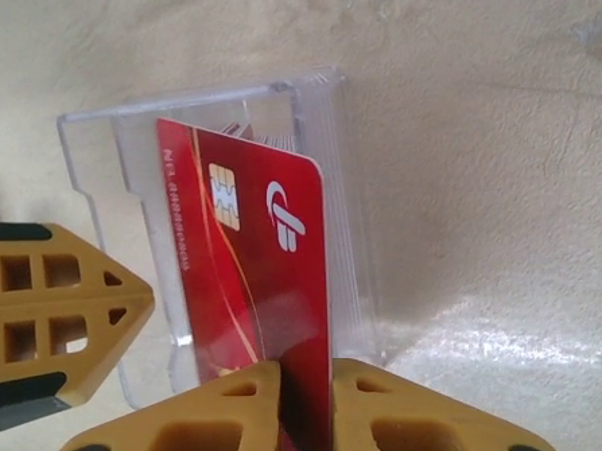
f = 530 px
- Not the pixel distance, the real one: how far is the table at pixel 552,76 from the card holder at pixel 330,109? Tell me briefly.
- That's roughly 6.5cm.
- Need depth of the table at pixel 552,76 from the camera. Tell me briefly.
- Looks like 13.2cm.
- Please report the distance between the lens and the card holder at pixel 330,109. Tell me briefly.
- I'd estimate 16.6cm.
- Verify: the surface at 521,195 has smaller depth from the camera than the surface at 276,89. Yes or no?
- yes
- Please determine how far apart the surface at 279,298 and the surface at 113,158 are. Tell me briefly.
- Around 15.7cm, point to point.
